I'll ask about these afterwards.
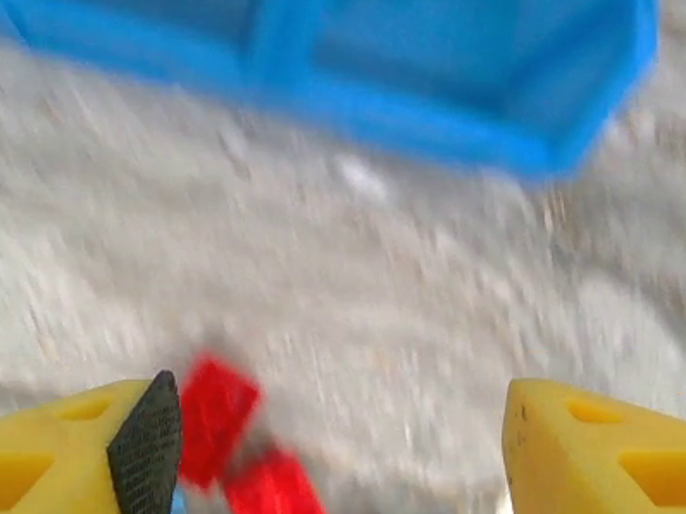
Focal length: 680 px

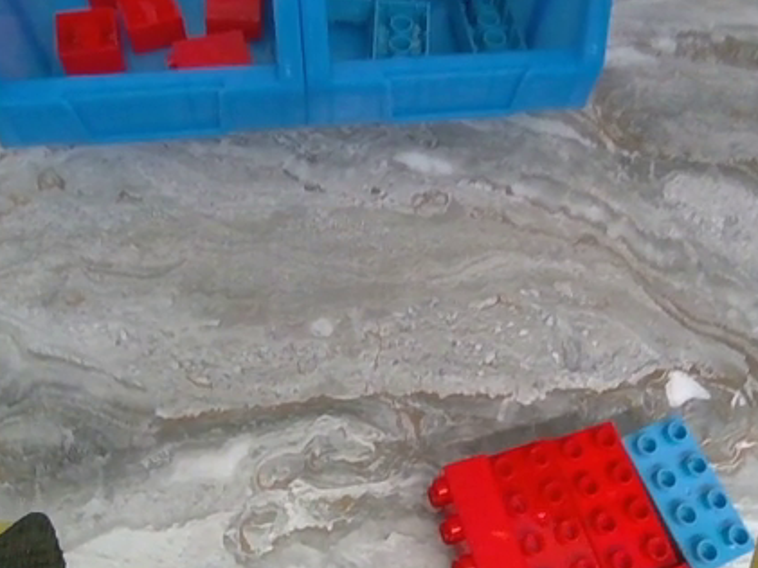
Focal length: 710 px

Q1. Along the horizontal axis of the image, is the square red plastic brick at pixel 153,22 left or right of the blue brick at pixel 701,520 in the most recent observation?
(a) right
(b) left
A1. b

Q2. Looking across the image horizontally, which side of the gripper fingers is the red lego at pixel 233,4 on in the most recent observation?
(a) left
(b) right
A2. a

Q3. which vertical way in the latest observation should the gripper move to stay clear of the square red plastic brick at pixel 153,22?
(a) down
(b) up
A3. a

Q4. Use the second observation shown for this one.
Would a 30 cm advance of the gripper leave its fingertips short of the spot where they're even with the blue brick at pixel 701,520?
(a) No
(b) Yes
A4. a

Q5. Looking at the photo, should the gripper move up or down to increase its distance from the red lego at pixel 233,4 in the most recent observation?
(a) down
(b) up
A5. a

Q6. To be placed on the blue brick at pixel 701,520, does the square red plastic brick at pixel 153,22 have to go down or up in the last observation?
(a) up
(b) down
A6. b

